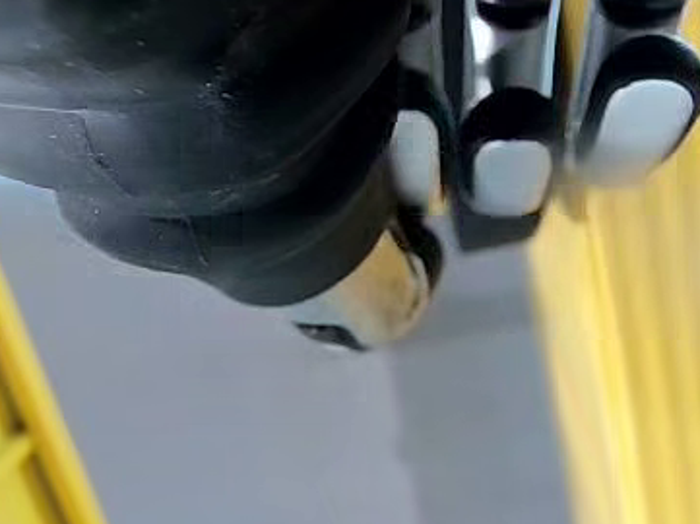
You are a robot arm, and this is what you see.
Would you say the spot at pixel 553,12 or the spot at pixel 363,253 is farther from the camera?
spot at pixel 553,12
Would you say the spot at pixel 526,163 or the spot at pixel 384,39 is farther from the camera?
spot at pixel 526,163
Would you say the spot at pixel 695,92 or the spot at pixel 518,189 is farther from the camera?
spot at pixel 518,189
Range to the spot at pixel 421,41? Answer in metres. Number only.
0.116
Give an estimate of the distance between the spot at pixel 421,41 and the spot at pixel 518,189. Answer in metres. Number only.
0.039
